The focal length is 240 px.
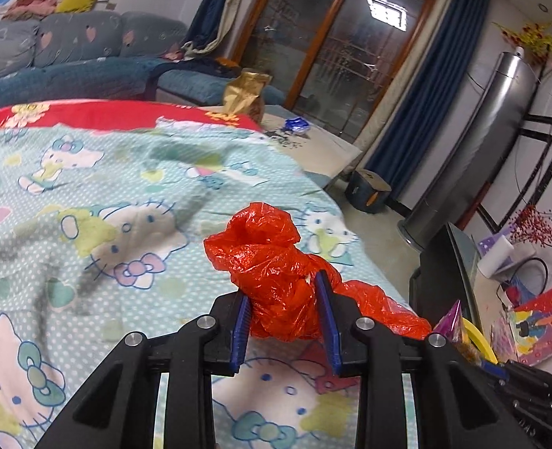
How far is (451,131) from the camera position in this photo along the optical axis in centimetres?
153.8

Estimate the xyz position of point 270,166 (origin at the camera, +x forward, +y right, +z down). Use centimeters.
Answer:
(37.1, -0.9, -8.9)

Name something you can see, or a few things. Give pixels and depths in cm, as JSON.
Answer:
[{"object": "blanket", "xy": [90, 194], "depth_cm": 19.1}, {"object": "crumpled red bag", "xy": [272, 269], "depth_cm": 10.3}]

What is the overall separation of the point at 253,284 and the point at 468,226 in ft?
6.710

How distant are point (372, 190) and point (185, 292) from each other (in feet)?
5.556

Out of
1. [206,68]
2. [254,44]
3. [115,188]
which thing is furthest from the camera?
[254,44]

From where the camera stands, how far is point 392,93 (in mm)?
1561

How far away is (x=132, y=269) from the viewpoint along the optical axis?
172 mm

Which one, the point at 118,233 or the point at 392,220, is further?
the point at 392,220

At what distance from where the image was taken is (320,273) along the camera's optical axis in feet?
0.373

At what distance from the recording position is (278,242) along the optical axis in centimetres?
11.9

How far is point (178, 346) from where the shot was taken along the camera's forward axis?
66 mm

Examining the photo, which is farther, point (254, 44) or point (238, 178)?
point (254, 44)

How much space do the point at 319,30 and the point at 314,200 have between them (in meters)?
2.323

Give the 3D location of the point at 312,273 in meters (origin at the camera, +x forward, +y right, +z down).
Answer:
(0.114, 0.017, 0.023)

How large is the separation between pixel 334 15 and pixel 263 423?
8.731 feet

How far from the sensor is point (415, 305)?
1.038 metres

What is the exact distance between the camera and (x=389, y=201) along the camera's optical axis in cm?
200.9
